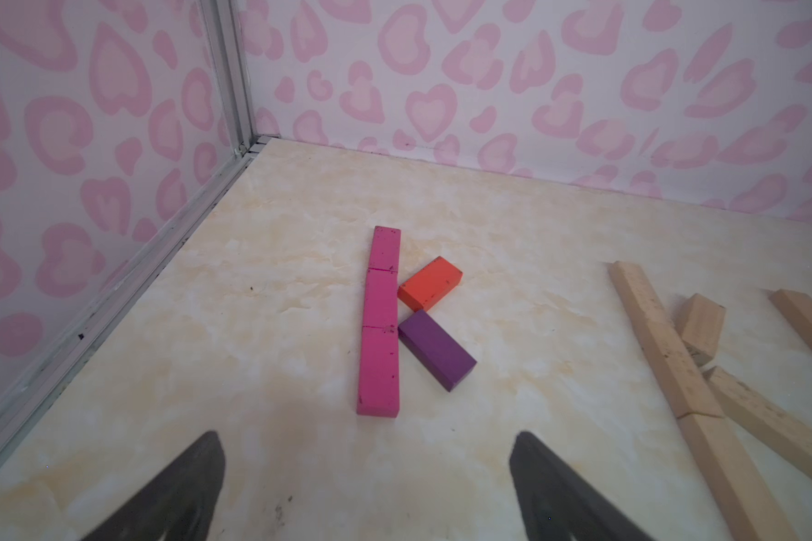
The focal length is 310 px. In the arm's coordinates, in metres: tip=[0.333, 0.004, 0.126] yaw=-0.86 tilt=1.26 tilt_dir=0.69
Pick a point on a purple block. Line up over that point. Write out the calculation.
Purple block: pixel (423, 336)
Where the gripper would land: (350, 517)
Offset right in the picture ~ 0.053 m
Offset up in the picture ~ 0.107 m
Picture right, in the arm's axes = (cos(yaw), sin(yaw)) = (cos(-0.86), sin(-0.86)) = (0.652, -0.758)
Picture up, in the arm's axes = (-sin(yaw), cos(yaw)) = (0.758, 0.652)
Move = offset right * picture right + offset up * picture up = 0.053 * (0.652, -0.758) + 0.107 * (0.758, 0.652) = (0.116, 0.030) m
Target = tip + move = (0.333, 0.004) + (0.116, 0.030) = (0.449, 0.034) m
Distance to move = sqrt(0.116**2 + 0.030**2) = 0.120 m
Lined up to begin with (within 0.02 m)? 0.120 >= 0.02, so no
